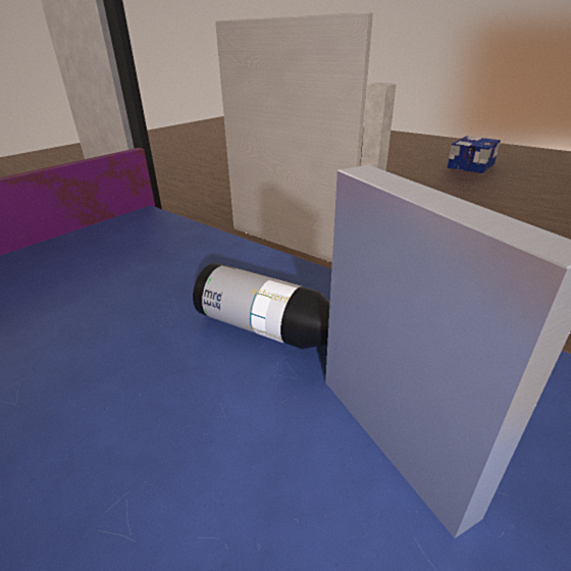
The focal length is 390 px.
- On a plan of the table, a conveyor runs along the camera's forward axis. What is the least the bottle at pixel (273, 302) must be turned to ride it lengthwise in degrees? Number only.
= 61
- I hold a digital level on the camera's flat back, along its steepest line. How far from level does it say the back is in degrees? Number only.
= 58
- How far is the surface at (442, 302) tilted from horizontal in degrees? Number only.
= 90
